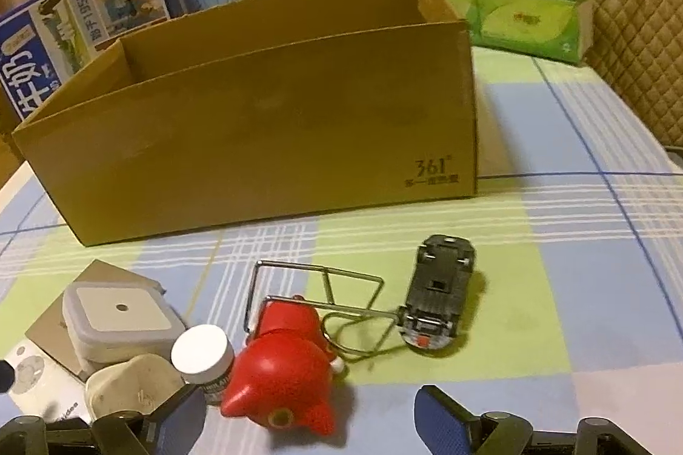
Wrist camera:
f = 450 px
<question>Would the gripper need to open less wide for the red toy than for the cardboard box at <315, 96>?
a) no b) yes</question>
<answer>b</answer>
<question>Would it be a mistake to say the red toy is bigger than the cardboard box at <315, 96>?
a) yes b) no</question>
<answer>a</answer>
